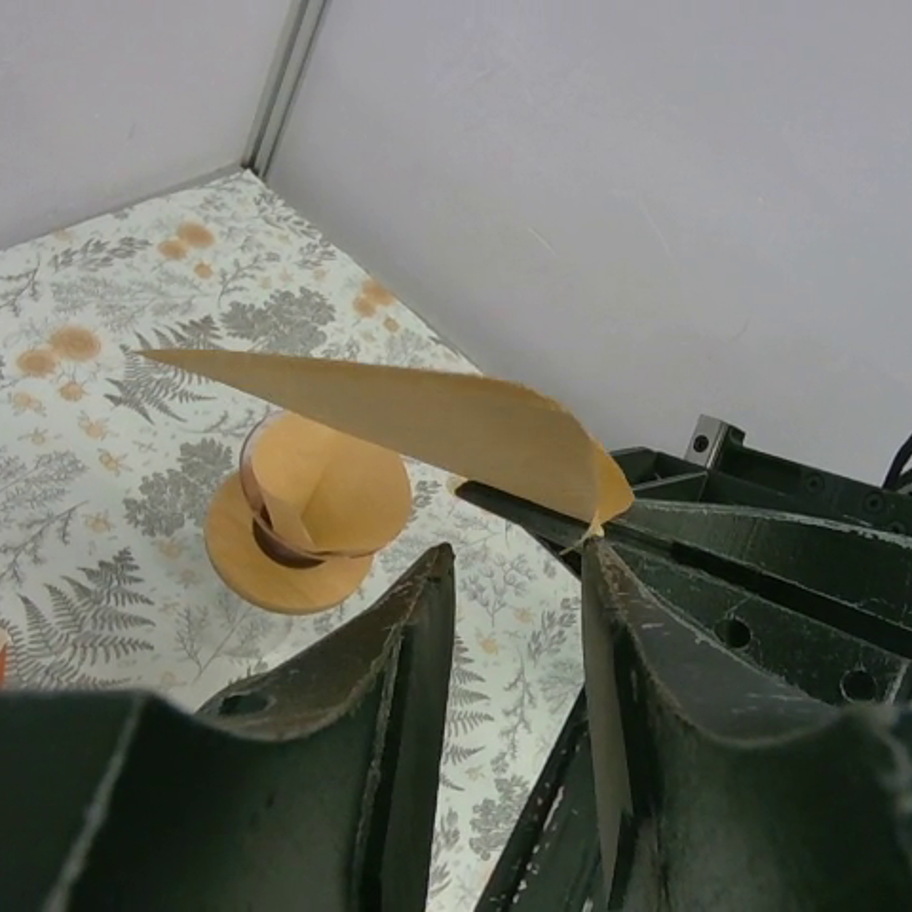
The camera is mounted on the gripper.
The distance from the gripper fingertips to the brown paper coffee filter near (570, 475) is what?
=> Approximately 32 mm.
